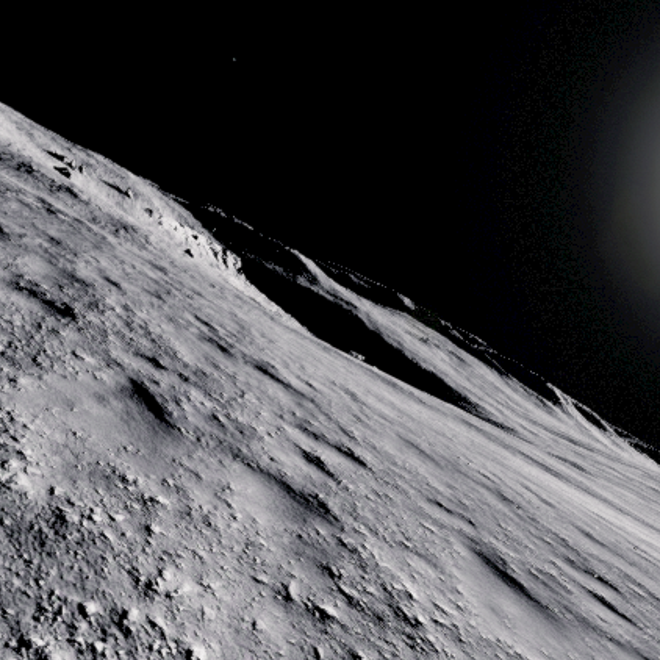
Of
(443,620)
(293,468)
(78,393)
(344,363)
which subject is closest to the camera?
(443,620)

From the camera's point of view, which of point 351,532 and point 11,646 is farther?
point 351,532

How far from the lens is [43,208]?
1410 centimetres

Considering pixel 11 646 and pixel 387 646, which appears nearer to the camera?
pixel 11 646

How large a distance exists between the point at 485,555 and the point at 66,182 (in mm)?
80718

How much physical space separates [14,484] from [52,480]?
22cm

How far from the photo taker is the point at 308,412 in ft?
25.1

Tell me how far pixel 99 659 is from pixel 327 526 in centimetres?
244

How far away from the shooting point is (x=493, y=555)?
18.5 ft

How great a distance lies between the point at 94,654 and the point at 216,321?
9396mm

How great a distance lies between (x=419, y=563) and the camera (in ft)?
14.6

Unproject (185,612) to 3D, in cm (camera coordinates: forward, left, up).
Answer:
(247, 74, -145)

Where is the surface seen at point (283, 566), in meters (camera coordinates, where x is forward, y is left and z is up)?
(3.30, 0.31, -1.62)

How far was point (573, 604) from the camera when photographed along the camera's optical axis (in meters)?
5.44

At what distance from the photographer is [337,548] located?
3.93 m

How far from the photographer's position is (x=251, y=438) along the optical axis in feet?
17.3

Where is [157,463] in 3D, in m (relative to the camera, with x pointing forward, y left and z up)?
(3.76, 1.32, -1.04)

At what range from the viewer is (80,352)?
5145 mm

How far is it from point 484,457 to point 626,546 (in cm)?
369

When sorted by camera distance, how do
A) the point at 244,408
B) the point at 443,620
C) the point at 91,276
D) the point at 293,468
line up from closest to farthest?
the point at 443,620, the point at 293,468, the point at 244,408, the point at 91,276

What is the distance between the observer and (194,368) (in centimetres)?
673

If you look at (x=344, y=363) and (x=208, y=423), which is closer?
(x=208, y=423)

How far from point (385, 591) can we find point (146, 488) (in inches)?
75.6
